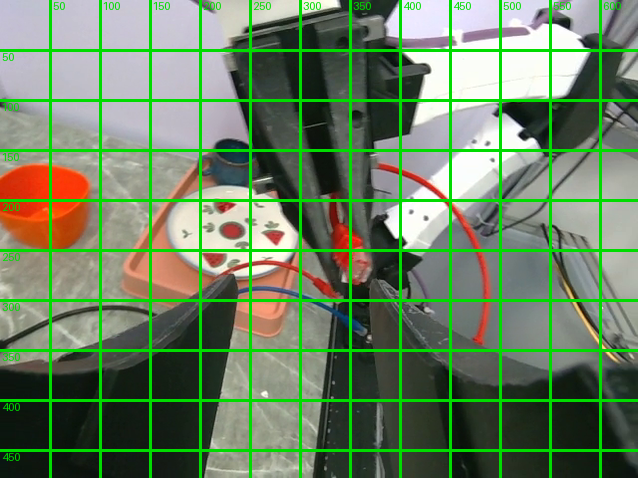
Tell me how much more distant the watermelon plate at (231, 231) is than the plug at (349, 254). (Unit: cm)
45.6 centimeters.
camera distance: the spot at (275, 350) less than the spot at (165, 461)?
No.
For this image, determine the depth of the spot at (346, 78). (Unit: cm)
18.1 centimeters.
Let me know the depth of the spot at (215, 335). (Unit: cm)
12.1 centimeters.
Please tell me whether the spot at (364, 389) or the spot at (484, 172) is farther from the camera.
The spot at (364, 389).
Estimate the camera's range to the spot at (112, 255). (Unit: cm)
57.1 centimeters.
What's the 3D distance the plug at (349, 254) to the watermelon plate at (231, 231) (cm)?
48.0 centimeters.
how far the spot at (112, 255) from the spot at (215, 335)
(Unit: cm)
52.6 centimeters.
